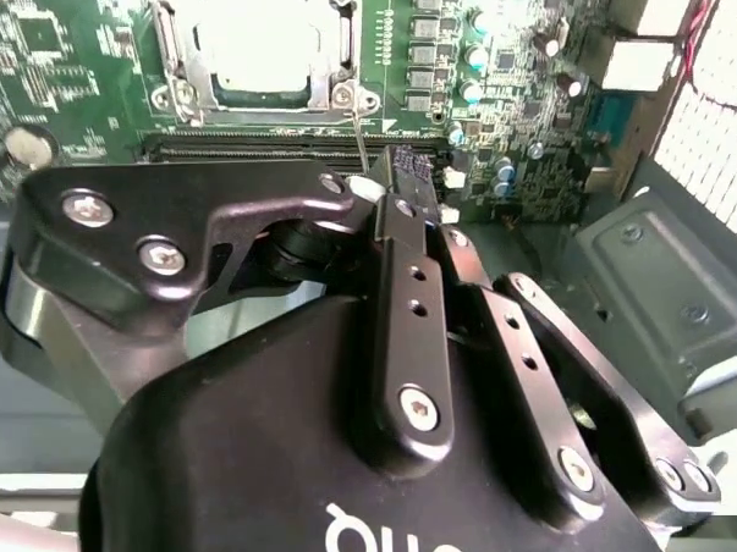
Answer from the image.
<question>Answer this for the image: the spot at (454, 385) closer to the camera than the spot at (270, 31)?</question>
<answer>yes</answer>
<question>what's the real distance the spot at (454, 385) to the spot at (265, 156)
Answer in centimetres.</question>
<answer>Estimated: 17.6 cm.</answer>
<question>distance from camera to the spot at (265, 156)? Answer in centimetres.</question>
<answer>23.3 cm from the camera.</answer>
